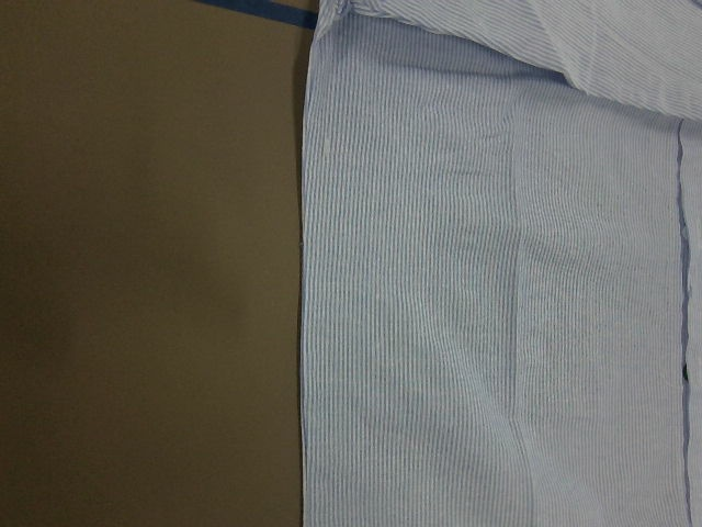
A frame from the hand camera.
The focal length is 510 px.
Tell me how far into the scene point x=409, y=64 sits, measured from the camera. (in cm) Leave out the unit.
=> 29.6
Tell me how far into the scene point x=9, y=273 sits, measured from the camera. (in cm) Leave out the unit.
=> 23.0
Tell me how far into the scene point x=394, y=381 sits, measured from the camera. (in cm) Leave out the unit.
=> 27.8
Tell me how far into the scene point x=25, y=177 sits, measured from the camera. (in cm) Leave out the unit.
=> 23.4
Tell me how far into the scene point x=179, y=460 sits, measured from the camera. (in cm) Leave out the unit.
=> 24.6
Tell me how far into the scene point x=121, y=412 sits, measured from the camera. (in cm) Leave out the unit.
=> 24.0
